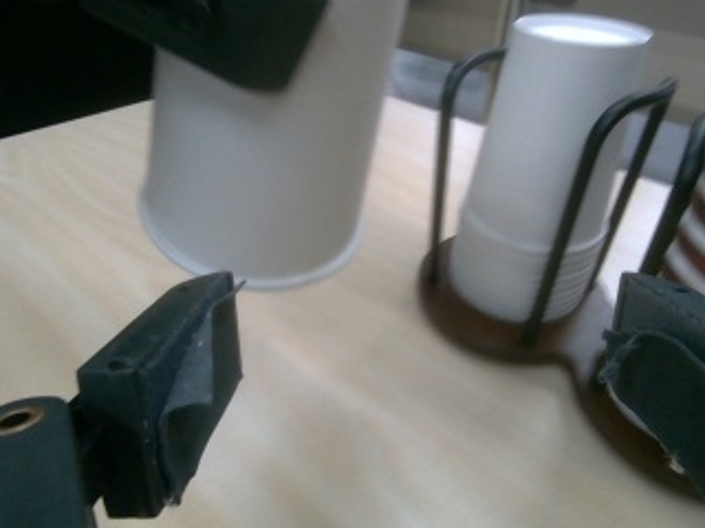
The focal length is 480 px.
checking depth order, point (73, 137) or point (5, 256) nearer the camera? Answer in a sentence.
=> The closer one is point (5, 256).
Quick one: point (397, 298) or point (490, 51), which is farther out from the camera? Tell me briefly.
=> point (397, 298)
Where along the depth axis is point (144, 507), counting from the camera? (in cm) Tell me briefly.
=> 6.9 cm.
Work out how far point (659, 247) is from the camera's viewpoint. (in cm) Tell me briefly.
=> 16.4 cm from the camera.
What's the distance to point (236, 34) from the camera position? (in cm) Answer in a sentence.
=> Point (236, 34) sits about 9.2 cm away.
